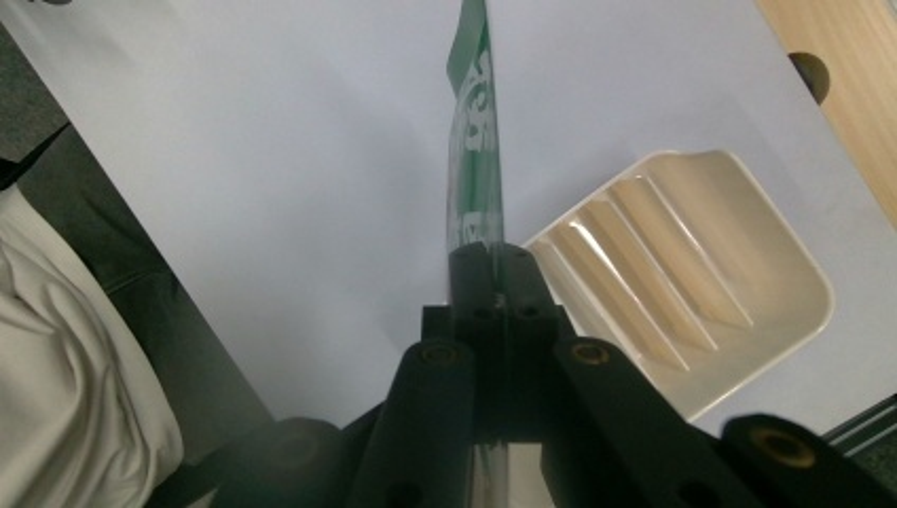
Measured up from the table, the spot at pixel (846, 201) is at 0.0 centimeters.
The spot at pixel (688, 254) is 2.9 centimeters above the table.
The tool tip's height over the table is 25.2 centimeters.
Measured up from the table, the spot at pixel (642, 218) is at 2.6 centimeters.
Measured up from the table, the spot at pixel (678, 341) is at 1.9 centimeters.
